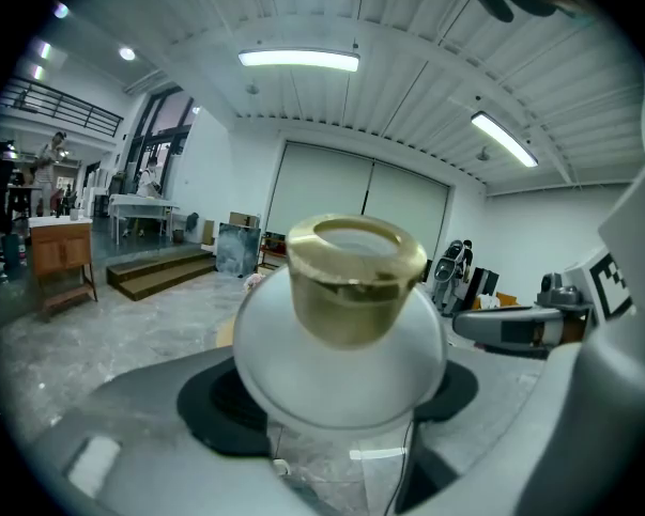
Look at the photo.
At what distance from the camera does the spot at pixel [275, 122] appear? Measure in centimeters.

229.7 cm.

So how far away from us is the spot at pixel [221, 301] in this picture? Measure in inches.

60.8 in.

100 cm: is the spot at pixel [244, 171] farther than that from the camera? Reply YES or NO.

YES.

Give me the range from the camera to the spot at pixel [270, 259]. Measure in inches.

108.3 in.

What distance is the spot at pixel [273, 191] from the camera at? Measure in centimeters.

271.9 cm.

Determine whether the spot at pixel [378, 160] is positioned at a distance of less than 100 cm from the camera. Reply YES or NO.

NO.

